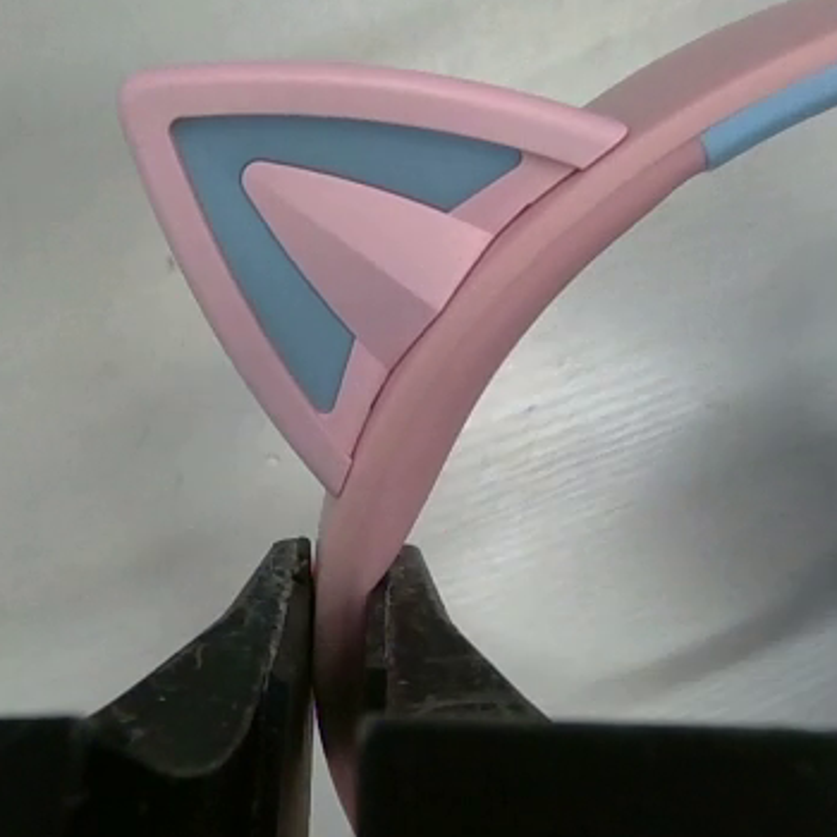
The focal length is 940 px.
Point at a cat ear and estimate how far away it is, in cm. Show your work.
Pixel: (326, 199)
Opposite edges: (177, 68), (453, 290)
Size in the image = sqrt((453 - 177)**2 + (290 - 68)**2) = 354 px
Real size ~ 3.8 cm
Distance = focal length * real size / size in the image = 940 * 3.8 / 354 = 10.1 cm
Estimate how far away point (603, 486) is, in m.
0.257
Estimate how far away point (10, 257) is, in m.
0.232
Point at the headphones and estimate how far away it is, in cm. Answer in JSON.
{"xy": [369, 223], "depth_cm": 10.5}
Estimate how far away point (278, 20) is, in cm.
22.8
